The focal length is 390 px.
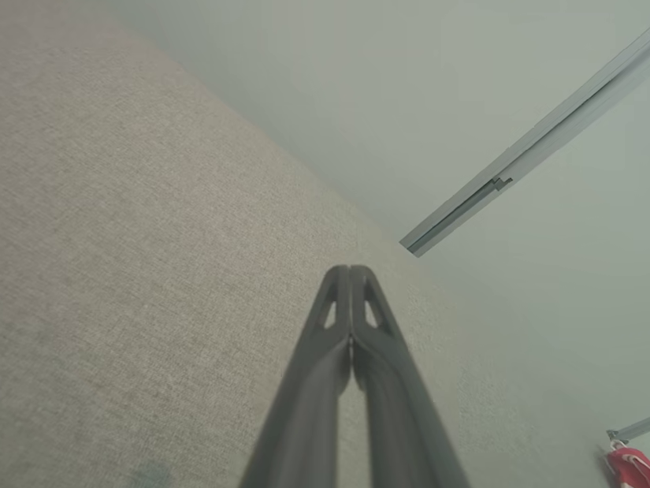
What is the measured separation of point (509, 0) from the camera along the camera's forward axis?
55.3 cm

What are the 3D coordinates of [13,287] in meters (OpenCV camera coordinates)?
(-0.125, 0.018, 0.162)

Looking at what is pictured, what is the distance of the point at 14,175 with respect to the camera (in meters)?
0.192

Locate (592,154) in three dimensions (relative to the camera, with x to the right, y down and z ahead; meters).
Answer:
(0.496, -0.167, 0.674)

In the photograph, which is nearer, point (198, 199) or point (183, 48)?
point (198, 199)

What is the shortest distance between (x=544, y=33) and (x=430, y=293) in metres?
0.470

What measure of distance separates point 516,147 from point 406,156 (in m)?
0.201

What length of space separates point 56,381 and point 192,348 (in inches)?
2.22

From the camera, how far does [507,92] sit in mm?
627

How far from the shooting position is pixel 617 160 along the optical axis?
0.673 metres

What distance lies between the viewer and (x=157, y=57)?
0.380m

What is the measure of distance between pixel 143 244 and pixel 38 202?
50 mm

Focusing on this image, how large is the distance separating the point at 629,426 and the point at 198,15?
1.554 meters

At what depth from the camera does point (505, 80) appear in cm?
61.8

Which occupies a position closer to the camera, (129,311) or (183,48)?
(129,311)

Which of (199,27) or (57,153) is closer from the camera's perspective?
(57,153)

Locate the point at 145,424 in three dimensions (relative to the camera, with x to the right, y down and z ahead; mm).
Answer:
(-73, 73, 160)

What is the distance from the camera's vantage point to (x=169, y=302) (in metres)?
0.201

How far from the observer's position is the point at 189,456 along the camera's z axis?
16.3cm

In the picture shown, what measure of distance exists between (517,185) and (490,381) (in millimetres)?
478

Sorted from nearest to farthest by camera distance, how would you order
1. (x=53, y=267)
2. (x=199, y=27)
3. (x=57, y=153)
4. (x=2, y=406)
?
(x=2, y=406) < (x=53, y=267) < (x=57, y=153) < (x=199, y=27)

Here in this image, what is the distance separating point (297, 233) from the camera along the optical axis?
318 millimetres

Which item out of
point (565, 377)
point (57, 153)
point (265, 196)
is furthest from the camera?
point (565, 377)
